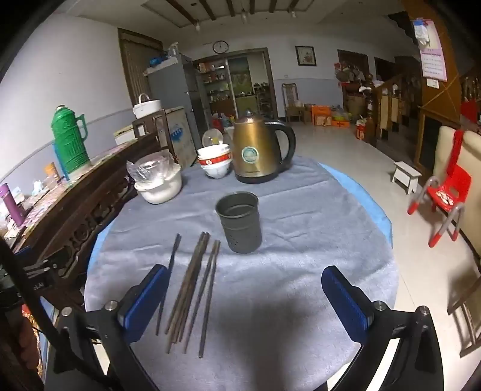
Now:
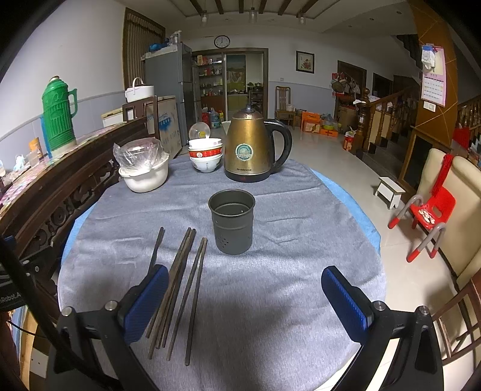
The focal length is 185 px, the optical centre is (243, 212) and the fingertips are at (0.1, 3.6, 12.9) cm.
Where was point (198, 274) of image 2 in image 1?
[212, 274]
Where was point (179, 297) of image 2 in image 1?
[194, 296]
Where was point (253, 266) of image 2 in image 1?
[263, 263]
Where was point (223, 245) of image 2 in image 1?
[233, 245]
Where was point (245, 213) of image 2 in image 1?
[249, 213]
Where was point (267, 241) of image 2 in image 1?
[276, 238]
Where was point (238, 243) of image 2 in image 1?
[247, 242]
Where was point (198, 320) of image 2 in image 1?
[212, 316]
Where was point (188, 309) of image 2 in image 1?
[203, 307]
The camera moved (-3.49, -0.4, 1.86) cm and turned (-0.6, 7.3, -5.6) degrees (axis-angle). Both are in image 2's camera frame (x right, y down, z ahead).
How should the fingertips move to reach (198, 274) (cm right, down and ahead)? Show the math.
In image 1: (212, 274)
Lens distortion: small
Corrected for the turn = (212, 274) rotated by (0.6, -7.3, 5.6) degrees = (181, 269)
Disparity in x = 181 − 198 = -17 px
Pixels from centre = 181 − 243 = -62 px
Depth = (focal length × move right − pixels from centre × move ahead) ÷ disparity = (185 × (-3.49) − (-62) × 1.86) ÷ (-17) = (-645.65 − (-115.32)) ÷ (-17) = -530.33 ÷ (-17) = 31.2 cm
Right of the camera ≈ -8.1 cm
Down from the camera ≈ 11.3 cm
From the fingertips = (right, down, depth) − fingertips = (-8.1, 11.3, 31.2) − (0.1, 3.6, 12.9) = (-8.2, 7.7, 18.3) cm
Would closing now pinch that exact spot? no
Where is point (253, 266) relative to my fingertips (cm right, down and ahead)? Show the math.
In image 1: (263, 263)
Lens distortion: small
Corrected for the turn = (263, 263) rotated by (0.6, -7.3, 5.6) degrees = (234, 261)
Disparity in x = 234 − 253 = -19 px
Pixels from centre = 234 − 243 = -9 px
Depth = (focal length × move right − pixels from centre × move ahead) ÷ disparity = (185 × (-3.49) − (-9) × 1.86) ÷ (-19) = (-645.65 − (-16.74)) ÷ (-19) = -628.91 ÷ (-19) = 33.1 cm
Right of the camera ≈ 1.9 cm
Down from the camera ≈ 10.0 cm
From the fingertips = (right, down, depth) − fingertips = (1.9, 10.0, 33.1) − (0.1, 3.6, 12.9) = (1.8, 6.4, 20.2) cm
Would closing now pinch that exact spot? no
